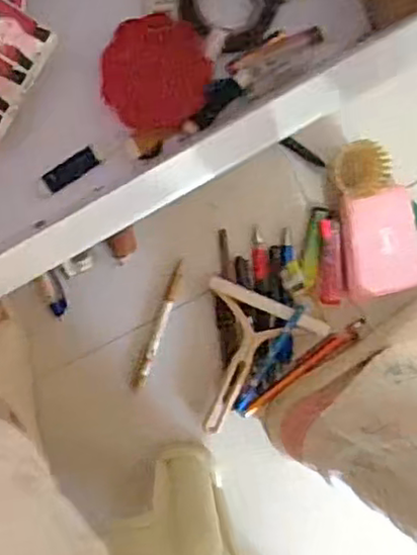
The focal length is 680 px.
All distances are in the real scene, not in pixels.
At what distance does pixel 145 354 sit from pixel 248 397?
0.363 feet

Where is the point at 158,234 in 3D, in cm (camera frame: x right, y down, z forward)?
(-4.8, -4.1, 63.3)

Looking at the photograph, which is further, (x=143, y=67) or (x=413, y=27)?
(x=143, y=67)

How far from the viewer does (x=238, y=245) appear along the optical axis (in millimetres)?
659

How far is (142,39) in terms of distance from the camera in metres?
0.42

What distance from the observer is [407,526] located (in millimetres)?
498

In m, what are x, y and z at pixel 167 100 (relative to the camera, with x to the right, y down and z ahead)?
(-0.027, -0.115, 0.434)

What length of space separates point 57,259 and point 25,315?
328mm

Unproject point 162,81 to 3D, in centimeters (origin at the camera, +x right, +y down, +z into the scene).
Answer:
(-3.0, -12.6, 43.0)

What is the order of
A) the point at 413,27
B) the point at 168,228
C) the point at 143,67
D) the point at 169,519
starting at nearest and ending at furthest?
1. the point at 413,27
2. the point at 143,67
3. the point at 169,519
4. the point at 168,228

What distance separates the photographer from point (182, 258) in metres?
0.64

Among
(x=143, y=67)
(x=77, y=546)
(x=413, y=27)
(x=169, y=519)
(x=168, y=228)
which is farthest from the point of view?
(x=168, y=228)

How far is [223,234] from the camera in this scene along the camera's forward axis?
2.143ft

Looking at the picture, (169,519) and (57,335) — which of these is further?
(57,335)

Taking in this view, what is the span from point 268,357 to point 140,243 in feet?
0.55

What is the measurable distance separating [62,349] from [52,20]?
0.32 m

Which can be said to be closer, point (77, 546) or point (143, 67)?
point (77, 546)

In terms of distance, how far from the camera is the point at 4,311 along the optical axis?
2.022 ft

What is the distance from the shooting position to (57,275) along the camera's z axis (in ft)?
2.07

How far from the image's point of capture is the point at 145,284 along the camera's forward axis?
643mm

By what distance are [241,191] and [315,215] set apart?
2.92 inches

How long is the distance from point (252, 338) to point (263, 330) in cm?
1.5

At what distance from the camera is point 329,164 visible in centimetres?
63.4
